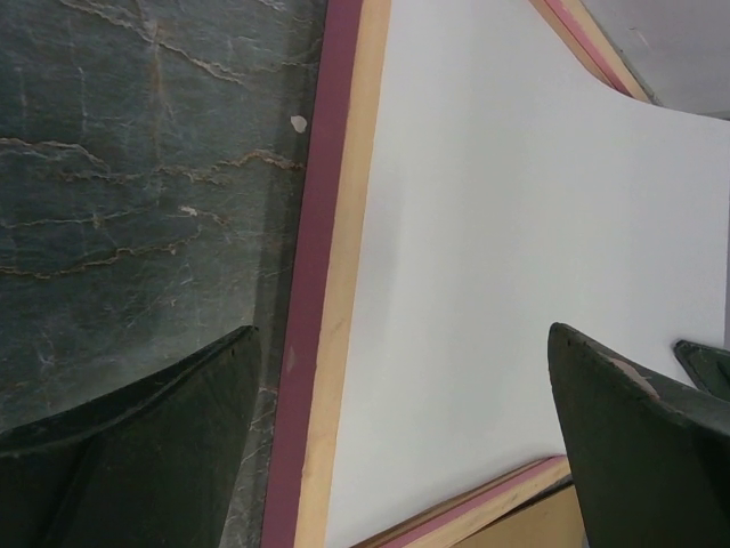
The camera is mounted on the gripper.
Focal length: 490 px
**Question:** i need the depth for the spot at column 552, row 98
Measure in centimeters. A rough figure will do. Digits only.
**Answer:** 32

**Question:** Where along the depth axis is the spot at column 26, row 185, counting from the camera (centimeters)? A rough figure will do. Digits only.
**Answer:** 13

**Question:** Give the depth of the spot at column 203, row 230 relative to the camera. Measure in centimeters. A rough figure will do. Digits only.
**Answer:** 17

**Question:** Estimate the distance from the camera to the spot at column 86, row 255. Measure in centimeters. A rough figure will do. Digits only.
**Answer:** 14

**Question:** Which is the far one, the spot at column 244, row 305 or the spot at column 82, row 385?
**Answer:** spot at column 244, row 305

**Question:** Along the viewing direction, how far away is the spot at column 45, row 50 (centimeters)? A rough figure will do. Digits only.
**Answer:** 13

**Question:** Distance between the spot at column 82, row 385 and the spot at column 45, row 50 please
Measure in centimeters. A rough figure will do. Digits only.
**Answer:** 9

